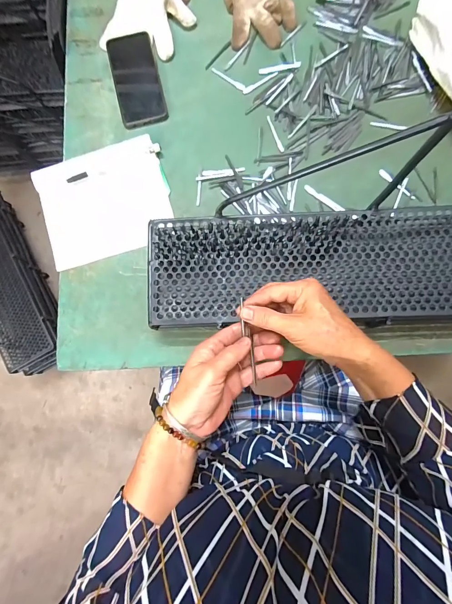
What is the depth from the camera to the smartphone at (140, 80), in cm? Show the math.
Opposite edges: (126, 35), (147, 125)
Actual span parallel to the image plane ≈ 15.3 cm
Apparent span = √((147 - 126)² + (125 - 35)²) = 92 px
Focal length ≈ 310 px
Distance = focal length × actual span / apparent span = 310 × 15.3 / 92 = 51.6 cm
